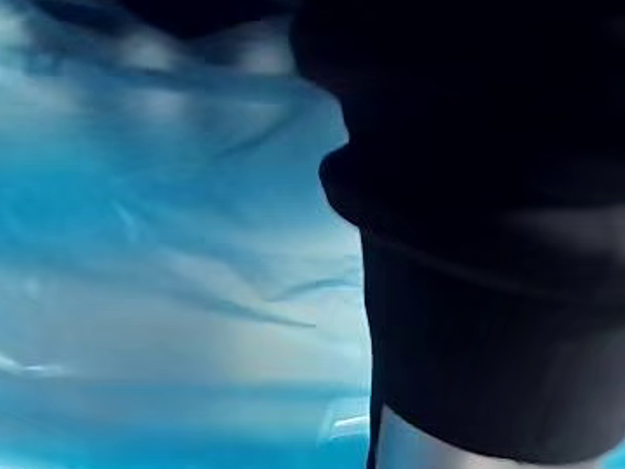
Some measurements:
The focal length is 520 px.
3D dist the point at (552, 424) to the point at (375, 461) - 0.05 meters.
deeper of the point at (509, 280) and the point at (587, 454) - The point at (587, 454).
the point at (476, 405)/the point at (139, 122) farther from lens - The point at (139, 122).
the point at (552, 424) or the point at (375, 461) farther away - The point at (375, 461).
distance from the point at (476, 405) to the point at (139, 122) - 0.12 meters.
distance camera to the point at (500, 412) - 0.12 meters.
